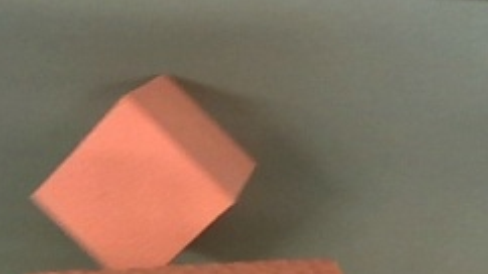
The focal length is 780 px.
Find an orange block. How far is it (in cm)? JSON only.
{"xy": [156, 172], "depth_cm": 30.2}
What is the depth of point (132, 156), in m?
0.302
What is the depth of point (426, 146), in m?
0.341
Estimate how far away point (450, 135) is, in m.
0.338
